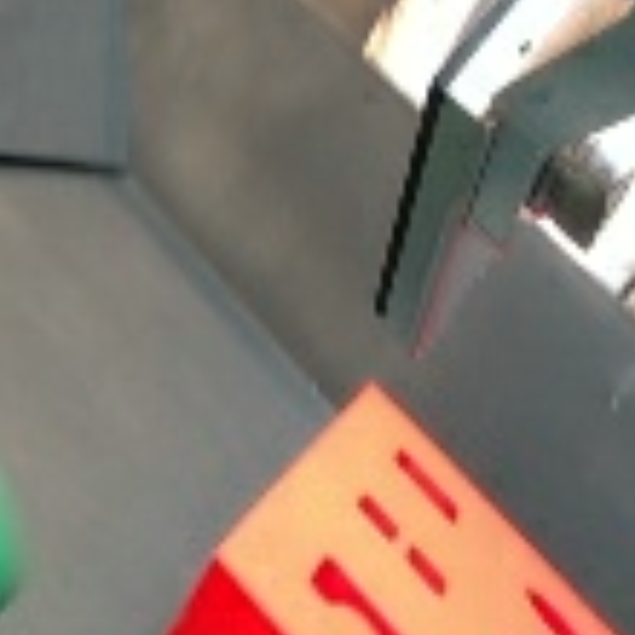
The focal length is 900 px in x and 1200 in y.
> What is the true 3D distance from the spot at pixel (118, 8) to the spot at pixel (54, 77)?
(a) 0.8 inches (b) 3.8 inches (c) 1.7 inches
(b)
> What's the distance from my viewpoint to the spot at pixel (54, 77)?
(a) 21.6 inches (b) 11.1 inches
(a)
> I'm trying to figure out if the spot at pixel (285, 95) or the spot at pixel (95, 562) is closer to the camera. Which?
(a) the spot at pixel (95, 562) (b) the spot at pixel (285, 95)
(a)
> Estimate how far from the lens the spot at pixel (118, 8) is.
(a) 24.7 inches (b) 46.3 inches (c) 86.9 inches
(a)
